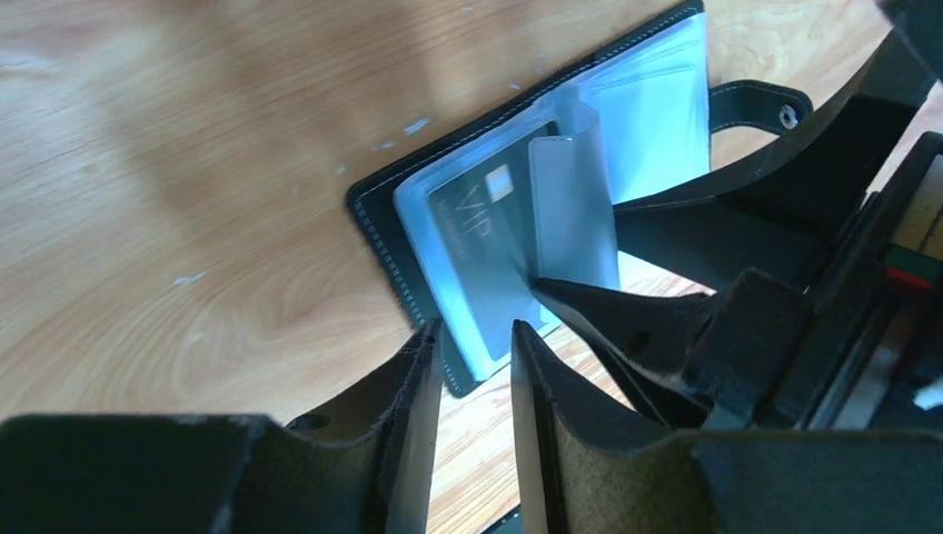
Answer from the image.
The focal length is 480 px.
distance camera to the card holder seen at (571, 149): 162 millimetres
the card holder seen at (571, 149) side relative to gripper (left/right): Right
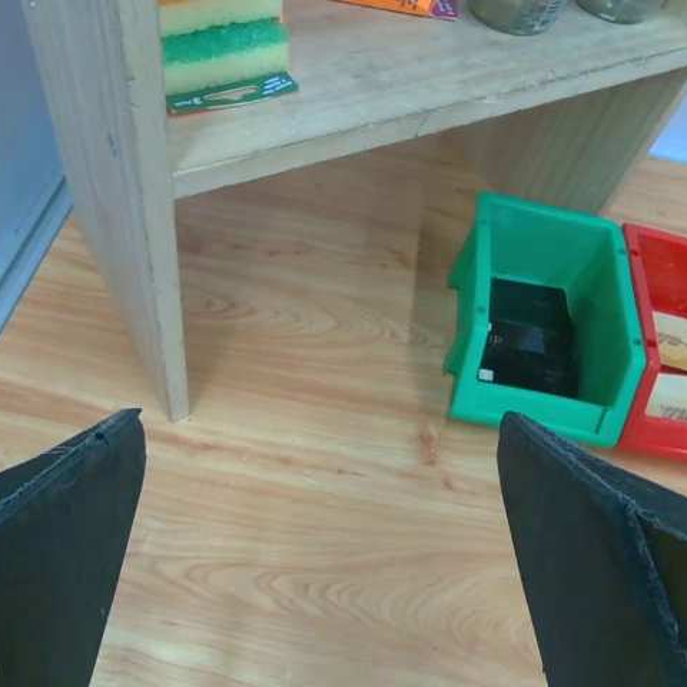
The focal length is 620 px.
distance camera to the green bin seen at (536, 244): 513 millimetres
the green bin side relative to gripper (left/right): Right
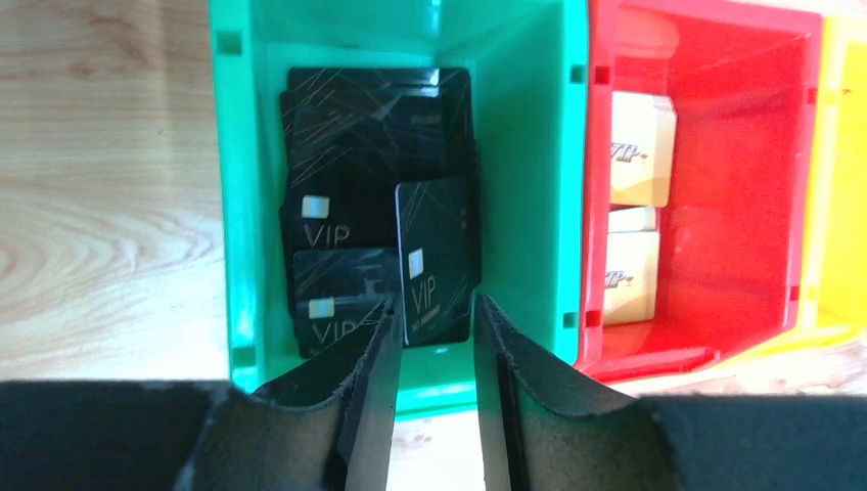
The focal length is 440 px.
distance camera to the black credit card seen at (438, 283): 208 millimetres
the red bin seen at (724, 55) side relative to gripper (left/right): Right
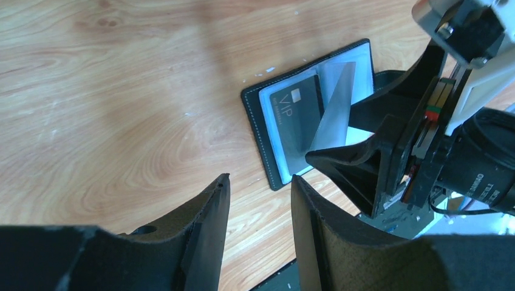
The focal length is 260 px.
distance camera to the black credit card: 239 millimetres
the black credit card side relative to gripper (left/right): Right
